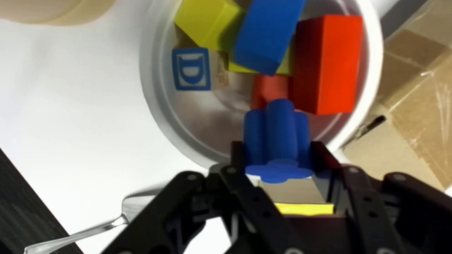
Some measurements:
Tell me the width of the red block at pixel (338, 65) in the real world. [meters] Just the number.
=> 0.041
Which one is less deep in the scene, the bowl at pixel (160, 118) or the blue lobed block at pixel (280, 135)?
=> blue lobed block
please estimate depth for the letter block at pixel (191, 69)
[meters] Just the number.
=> 0.169
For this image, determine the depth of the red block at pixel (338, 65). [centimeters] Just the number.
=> 16.1
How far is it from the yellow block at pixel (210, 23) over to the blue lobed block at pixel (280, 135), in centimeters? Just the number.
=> 8.0
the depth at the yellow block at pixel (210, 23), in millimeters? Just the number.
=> 158
